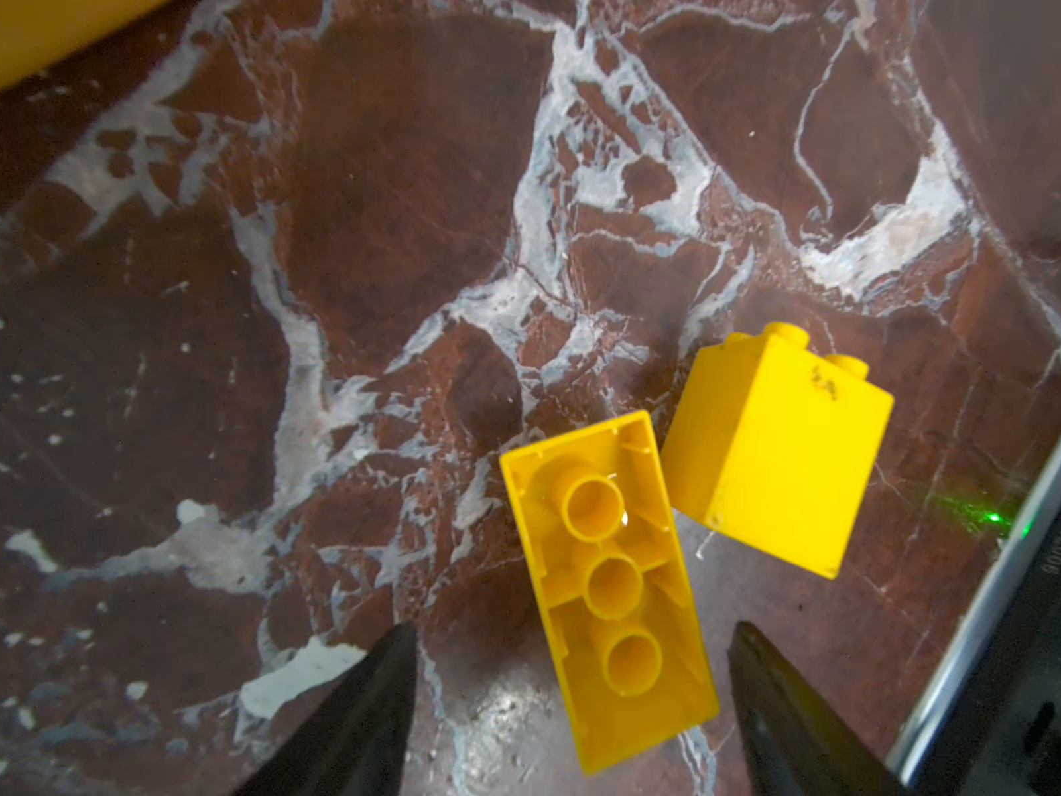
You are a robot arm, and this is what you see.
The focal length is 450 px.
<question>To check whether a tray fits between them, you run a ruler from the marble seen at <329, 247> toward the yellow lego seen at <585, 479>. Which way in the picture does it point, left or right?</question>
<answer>right</answer>
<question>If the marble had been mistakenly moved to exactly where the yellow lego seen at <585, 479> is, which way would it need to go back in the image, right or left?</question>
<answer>left</answer>
